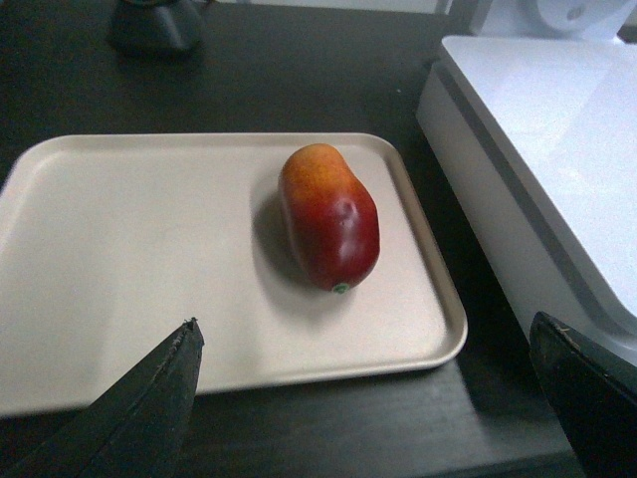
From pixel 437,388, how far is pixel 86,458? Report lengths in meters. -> 0.209 meters
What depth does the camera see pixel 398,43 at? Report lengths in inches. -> 21.3 inches
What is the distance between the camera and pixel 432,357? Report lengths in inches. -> 9.6 inches
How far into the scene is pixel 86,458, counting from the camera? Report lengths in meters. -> 0.061 meters
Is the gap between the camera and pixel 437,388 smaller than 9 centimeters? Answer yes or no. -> No
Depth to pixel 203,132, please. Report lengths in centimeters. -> 36.6 centimeters
